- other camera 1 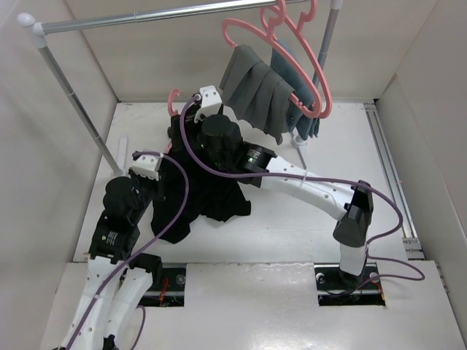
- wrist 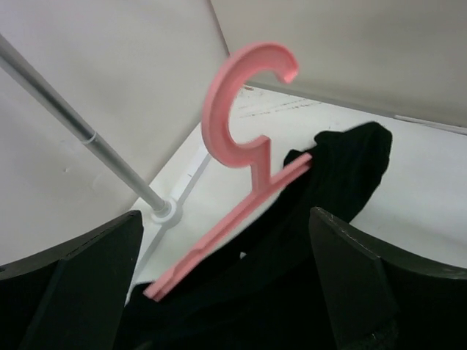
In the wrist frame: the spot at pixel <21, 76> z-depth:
28.2 cm.
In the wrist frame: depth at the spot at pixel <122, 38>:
48.9 cm.
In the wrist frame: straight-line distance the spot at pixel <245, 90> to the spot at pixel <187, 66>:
16.5 cm.
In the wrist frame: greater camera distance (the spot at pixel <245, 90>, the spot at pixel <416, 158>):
The spot at pixel <245, 90>.
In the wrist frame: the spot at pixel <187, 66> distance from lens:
62.8 cm.
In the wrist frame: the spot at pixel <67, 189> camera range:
50.5 cm.
